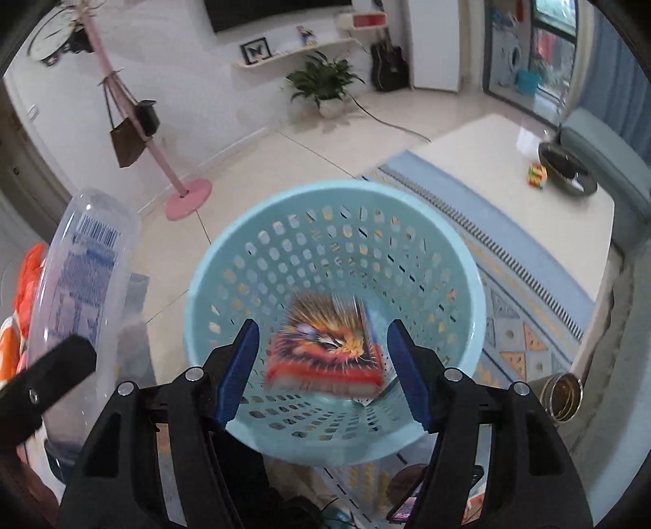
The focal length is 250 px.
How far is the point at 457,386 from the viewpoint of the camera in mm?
65

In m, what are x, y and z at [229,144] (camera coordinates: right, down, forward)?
(-0.675, -0.839, 1.524)

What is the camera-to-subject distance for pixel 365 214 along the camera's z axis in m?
0.265

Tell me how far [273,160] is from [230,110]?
0.501 meters

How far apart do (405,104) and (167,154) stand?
5.852 feet

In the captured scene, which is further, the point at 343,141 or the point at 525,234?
the point at 343,141

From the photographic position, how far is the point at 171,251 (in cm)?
118.2

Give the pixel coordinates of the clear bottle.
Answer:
(77,293)

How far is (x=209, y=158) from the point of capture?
150.4cm

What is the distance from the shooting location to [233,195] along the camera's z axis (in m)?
1.313

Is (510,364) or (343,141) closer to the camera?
(510,364)

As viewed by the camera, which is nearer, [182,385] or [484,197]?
[182,385]

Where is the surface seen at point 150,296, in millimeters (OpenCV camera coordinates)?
(-892, 166, 1046)

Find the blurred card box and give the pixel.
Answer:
[326, 346]

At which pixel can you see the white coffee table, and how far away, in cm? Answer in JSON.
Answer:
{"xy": [488, 163], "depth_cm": 58.9}

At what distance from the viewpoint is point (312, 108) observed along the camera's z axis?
1.676 m

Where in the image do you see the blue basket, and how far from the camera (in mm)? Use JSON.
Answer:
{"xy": [456, 261], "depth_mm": 193}

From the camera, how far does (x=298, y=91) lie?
1508 millimetres

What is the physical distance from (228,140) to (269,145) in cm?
30.0

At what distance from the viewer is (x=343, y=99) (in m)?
1.495

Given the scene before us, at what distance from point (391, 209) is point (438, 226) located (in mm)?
53
